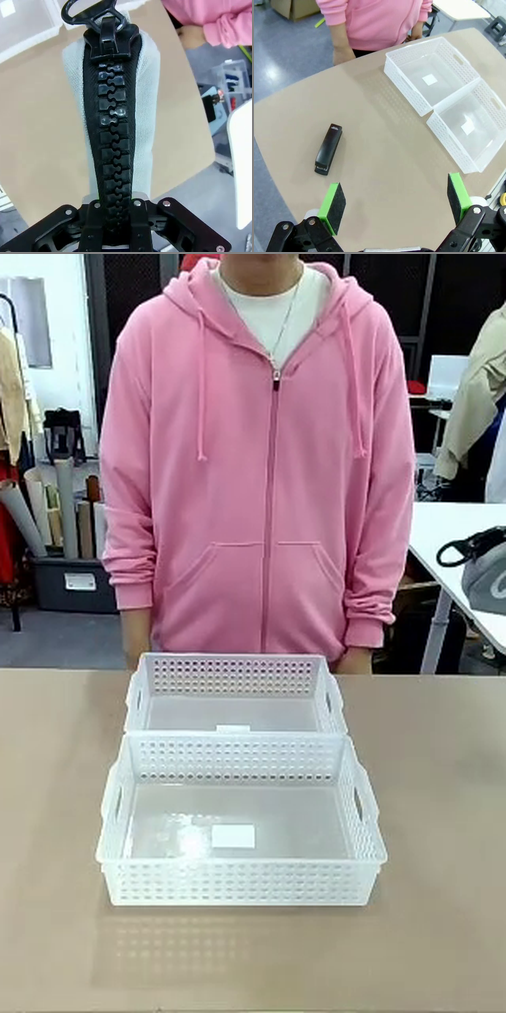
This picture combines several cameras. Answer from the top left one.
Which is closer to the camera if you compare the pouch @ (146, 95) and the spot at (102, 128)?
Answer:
That's the spot at (102, 128).
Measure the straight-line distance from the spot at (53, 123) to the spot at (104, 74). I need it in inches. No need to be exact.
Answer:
It's about 14 in.
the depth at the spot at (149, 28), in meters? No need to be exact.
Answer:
Close to 0.45 m.
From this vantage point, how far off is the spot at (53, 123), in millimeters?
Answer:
Depth: 422 mm.
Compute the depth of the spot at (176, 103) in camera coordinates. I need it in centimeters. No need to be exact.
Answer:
The depth is 50 cm.
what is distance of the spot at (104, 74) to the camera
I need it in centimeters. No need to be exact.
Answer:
Somewhere near 9 cm.
